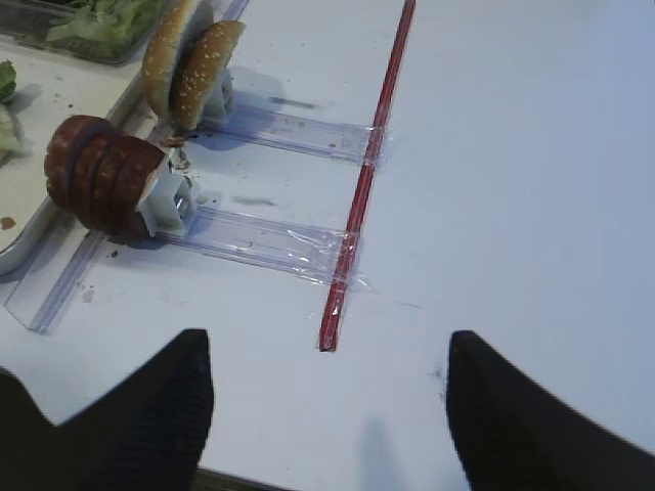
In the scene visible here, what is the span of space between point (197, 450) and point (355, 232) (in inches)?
9.88

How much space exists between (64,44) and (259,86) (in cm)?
17.0

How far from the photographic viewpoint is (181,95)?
338mm

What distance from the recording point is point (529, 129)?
0.422m

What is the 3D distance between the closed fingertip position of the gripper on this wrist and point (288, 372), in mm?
179

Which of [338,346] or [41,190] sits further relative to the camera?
[41,190]

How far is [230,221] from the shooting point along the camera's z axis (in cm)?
35.0

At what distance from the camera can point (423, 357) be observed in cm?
30.0

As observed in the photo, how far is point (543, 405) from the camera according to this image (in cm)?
8.3

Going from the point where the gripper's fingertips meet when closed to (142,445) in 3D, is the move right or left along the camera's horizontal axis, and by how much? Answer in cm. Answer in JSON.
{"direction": "left", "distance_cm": 3.0}

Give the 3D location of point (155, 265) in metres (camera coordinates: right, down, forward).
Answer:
(-0.114, 0.023, 0.326)

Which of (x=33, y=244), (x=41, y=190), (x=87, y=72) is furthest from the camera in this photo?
(x=87, y=72)

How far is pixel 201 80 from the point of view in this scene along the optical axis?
1.084 feet

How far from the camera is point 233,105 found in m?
0.406

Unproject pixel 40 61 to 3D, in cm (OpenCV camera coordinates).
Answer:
(-25.0, -14.6, 43.5)

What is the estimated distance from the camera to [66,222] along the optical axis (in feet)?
1.118

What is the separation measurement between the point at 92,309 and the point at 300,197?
15.4 centimetres

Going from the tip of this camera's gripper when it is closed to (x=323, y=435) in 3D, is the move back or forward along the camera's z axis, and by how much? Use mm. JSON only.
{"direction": "forward", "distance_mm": 152}

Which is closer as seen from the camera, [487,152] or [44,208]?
[44,208]

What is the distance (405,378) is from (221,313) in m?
0.118

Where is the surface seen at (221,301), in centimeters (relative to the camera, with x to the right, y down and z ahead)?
(-6.8, 4.5, 31.4)

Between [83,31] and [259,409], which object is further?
[83,31]

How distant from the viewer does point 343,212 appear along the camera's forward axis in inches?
14.20

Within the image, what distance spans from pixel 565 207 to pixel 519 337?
120mm

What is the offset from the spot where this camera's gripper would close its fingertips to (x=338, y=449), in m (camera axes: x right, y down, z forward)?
(0.004, 0.084, 0.148)

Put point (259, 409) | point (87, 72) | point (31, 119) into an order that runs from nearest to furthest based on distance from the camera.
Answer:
point (259, 409), point (31, 119), point (87, 72)

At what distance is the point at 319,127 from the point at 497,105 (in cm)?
15.9
